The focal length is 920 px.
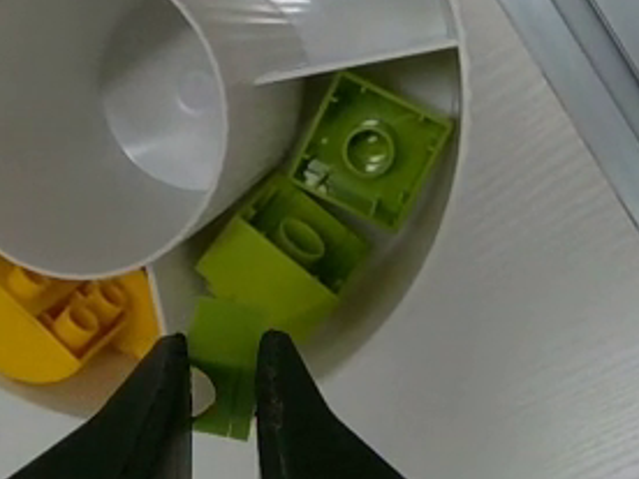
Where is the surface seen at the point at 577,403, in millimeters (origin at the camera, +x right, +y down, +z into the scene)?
(80, 51, 291)

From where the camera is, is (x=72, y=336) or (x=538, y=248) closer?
(x=72, y=336)

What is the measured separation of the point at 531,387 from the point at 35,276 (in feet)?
0.523

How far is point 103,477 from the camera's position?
0.285ft

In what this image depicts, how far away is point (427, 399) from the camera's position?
297 mm

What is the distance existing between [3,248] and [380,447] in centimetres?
16.5

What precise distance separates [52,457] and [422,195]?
0.153m

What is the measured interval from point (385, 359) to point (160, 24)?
126 millimetres

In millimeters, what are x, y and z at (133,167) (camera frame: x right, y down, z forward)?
(-53, -20, 258)

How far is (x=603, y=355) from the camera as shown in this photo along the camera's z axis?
28.7 cm

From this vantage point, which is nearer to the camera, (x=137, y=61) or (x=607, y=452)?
(x=137, y=61)

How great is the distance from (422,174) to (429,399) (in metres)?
0.097

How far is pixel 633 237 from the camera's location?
0.279m

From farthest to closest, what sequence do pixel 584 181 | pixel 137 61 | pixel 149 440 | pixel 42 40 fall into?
pixel 584 181, pixel 137 61, pixel 42 40, pixel 149 440

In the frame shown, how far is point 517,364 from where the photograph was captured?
29.1cm

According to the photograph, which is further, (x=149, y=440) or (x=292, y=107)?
(x=292, y=107)

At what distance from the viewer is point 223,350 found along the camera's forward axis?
14.6 centimetres

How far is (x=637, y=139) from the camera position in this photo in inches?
11.19

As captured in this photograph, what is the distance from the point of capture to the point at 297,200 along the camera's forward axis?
0.229 meters

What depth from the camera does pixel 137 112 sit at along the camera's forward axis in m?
0.262

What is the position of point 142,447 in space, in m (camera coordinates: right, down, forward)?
(-0.019, 0.022, 0.096)

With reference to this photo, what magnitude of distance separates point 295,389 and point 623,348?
195mm

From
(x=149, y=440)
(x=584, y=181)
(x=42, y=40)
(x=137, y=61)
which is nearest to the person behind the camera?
(x=149, y=440)
